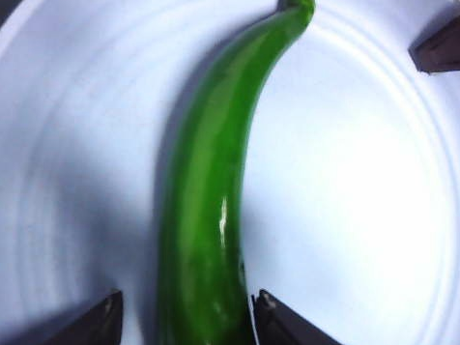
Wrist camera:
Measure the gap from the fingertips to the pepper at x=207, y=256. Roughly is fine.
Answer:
2cm
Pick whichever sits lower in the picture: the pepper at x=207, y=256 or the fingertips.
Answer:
the fingertips
